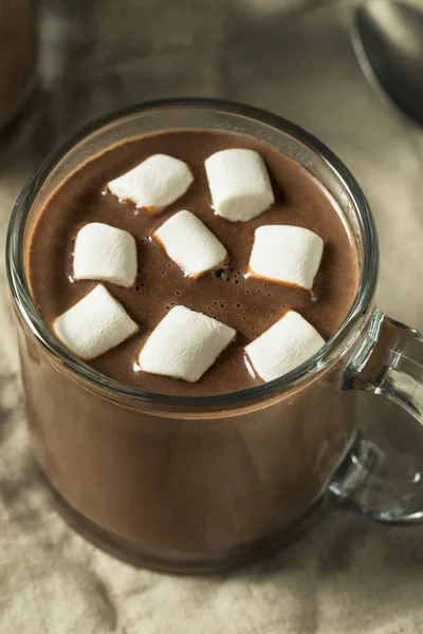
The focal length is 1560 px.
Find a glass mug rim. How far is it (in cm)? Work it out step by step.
Pixel: (206, 399)
Edges: (6, 263), (378, 263)
Size in pixels = 378 - 6 = 372 px
Physical size: about 8.3 cm
Distance = focal length * physical size / size in pixels = 1560 * 8.3 / 372 = 34.8 cm
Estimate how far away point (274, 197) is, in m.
0.38
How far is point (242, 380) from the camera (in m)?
0.34
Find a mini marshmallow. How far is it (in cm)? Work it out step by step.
Pixel: (184, 345)
Edges: (139, 364), (232, 328)
Size in pixels = sqrt((232 - 139)^2 + (364 - 328)^2) = 100 px
Physical size: about 2.2 cm
Distance = focal length * physical size / size in pixels = 1560 * 2.2 / 100 = 34.3 cm
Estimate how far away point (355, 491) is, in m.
0.41
